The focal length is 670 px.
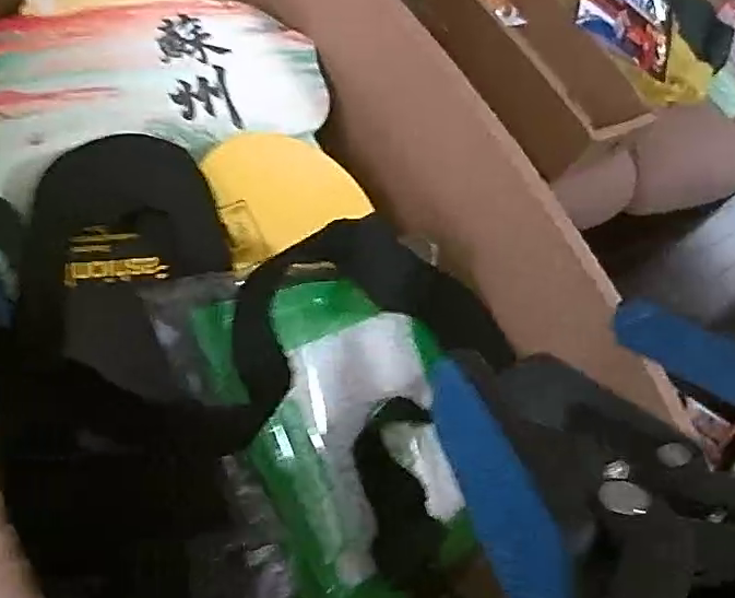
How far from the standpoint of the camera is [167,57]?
0.975 ft

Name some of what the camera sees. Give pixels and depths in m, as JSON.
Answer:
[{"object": "painted fan", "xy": [127, 85], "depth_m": 0.282}, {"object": "cardboard box", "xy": [445, 85], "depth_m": 0.288}]

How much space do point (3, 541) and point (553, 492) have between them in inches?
4.13

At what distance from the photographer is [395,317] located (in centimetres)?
27.8

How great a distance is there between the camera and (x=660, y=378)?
0.25 m

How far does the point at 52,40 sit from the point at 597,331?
27.8 cm

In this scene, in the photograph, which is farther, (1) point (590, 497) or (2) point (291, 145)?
(2) point (291, 145)

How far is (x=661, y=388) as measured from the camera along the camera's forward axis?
0.820 feet

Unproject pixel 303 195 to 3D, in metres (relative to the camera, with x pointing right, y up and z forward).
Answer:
(-0.027, 0.044, 0.283)

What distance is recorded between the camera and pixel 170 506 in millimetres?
212

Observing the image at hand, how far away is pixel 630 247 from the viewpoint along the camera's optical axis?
172.1 centimetres

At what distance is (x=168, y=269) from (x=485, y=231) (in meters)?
0.14

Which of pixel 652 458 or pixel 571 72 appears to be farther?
pixel 571 72

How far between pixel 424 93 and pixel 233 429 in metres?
0.17

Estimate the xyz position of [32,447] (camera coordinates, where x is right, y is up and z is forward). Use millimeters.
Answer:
(-108, -53, 203)

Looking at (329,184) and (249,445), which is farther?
(329,184)

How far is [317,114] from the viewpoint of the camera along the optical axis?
314mm

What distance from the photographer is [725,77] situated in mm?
1323
